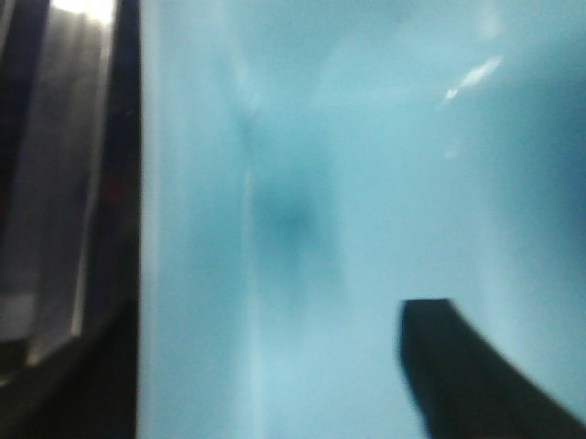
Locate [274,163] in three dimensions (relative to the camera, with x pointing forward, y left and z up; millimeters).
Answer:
(209, 3, 16)

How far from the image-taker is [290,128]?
0.214 metres

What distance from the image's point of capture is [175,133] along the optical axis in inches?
5.51

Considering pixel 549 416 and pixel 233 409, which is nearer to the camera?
pixel 549 416

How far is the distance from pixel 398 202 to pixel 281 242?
5.6cm

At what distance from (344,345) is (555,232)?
105 millimetres

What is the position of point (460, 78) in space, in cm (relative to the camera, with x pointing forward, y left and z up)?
(21.7, -8.5, 5.8)

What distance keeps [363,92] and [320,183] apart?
0.050 metres

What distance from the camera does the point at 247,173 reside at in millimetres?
207

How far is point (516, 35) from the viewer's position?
207mm

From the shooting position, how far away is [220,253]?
17.3 centimetres

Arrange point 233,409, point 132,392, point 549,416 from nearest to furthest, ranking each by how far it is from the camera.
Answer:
point 549,416 → point 132,392 → point 233,409

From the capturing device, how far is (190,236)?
0.479 ft

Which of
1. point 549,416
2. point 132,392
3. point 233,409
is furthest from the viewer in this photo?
point 233,409

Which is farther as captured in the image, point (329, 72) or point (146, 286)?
point (329, 72)

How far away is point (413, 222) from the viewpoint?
0.202 meters

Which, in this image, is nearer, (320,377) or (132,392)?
(132,392)

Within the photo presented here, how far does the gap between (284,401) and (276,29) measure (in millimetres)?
157

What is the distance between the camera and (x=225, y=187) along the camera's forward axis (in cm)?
18.4

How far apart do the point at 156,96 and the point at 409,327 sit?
0.090 meters

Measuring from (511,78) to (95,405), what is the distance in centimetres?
21.8

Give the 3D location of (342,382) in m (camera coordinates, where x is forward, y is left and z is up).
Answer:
(0.194, -0.026, -0.079)

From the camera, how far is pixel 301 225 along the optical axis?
201 mm
